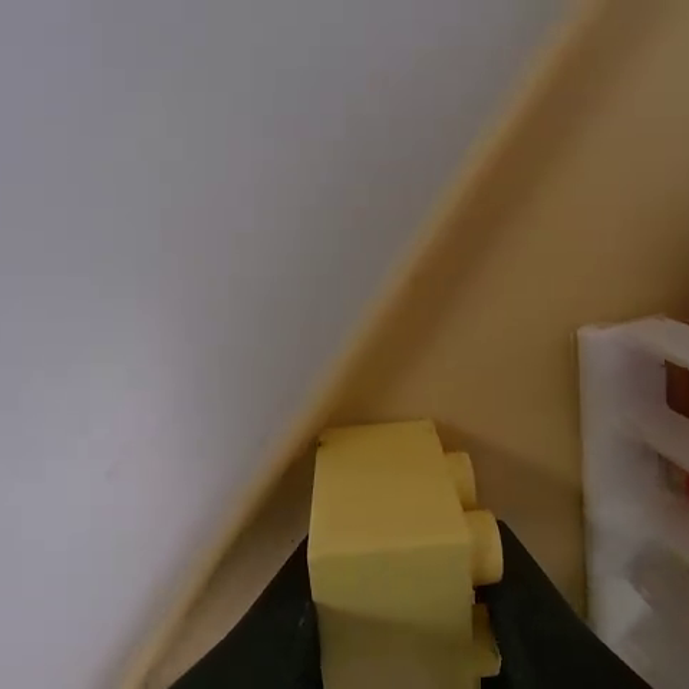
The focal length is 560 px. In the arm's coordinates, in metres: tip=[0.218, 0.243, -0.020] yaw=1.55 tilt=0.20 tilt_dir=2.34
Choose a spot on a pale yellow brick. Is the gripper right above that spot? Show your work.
Pale yellow brick: pixel (389, 574)
Spot straight below the gripper: (404, 552)
Error right in the picture ≈ -0.005 m
Error up in the picture ≈ 0.018 m, ignoring height (the point only appears below the landing spot because of the viewpoint)
Picture right, in the arm's axes = (cos(yaw), sin(yaw)) = (cos(1.55), sin(1.55)) = (0.021, 1.000)
Picture up, in the arm's axes = (-sin(yaw), cos(yaw)) = (-1.000, 0.021)
Move = error right × picture right + error up × picture up = -0.005 × (0.021, 1.000) + 0.018 × (-1.000, 0.021) = (-0.018, -0.005) m
New position = tip + move = (0.218, 0.243) + (-0.018, -0.005) = (0.200, 0.238) m
Length of the move = √((-0.018)² + (-0.005)²) = 0.019 m
Lined up (within 0.02 m)? 0.019 < 0.02, so yes
